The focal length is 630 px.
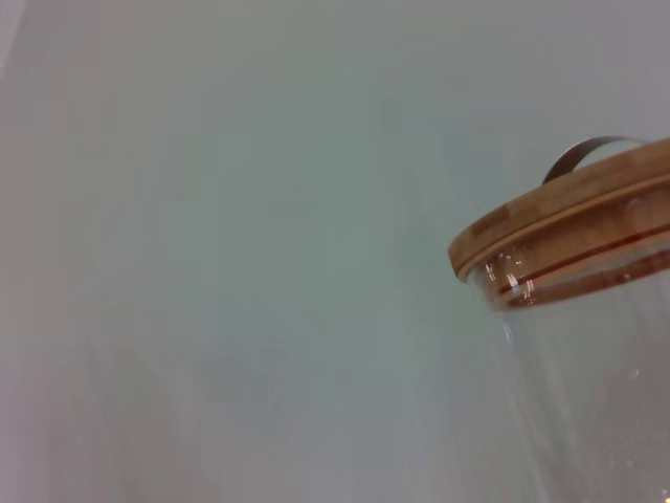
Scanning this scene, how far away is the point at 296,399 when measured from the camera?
474 millimetres

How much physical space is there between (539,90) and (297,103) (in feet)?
0.562

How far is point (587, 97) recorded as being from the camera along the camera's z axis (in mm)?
376

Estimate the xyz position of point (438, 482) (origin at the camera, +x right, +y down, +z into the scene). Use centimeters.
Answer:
(6.1, 14.7, 40.9)

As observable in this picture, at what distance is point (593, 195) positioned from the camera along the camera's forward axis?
241mm

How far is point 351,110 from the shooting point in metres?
0.442

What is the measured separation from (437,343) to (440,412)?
0.044 meters

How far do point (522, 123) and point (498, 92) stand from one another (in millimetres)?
26

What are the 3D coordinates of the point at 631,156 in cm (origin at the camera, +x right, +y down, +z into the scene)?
(10.7, -3.6, 23.7)

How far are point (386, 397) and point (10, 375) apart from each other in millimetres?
457

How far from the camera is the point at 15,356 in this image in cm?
67.9

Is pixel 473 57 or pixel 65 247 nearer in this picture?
pixel 473 57

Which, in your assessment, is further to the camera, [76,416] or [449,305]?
[76,416]

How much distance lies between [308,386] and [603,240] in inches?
10.85

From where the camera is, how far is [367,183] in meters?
0.439

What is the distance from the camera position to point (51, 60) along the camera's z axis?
0.621m

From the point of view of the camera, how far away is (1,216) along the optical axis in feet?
2.281

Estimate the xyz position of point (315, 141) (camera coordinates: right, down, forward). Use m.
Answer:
(-0.019, -0.081, 0.460)

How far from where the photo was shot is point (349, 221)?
0.449m

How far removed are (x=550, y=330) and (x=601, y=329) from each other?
27 mm

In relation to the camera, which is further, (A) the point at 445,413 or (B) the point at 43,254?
(B) the point at 43,254
